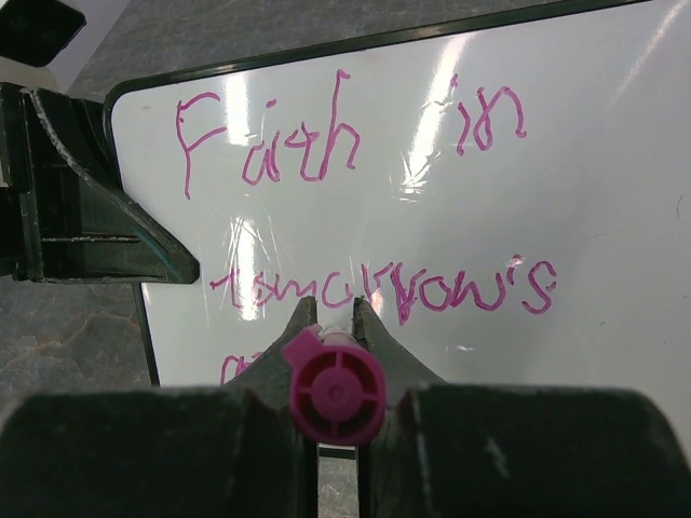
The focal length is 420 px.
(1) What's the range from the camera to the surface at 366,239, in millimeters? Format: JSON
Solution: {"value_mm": 205}
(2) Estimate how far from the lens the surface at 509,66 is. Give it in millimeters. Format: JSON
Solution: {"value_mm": 173}
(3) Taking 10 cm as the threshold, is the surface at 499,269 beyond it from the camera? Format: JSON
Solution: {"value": true}
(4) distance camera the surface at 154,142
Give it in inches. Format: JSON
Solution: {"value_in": 8.8}
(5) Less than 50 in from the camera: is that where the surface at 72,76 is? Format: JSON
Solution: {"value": true}
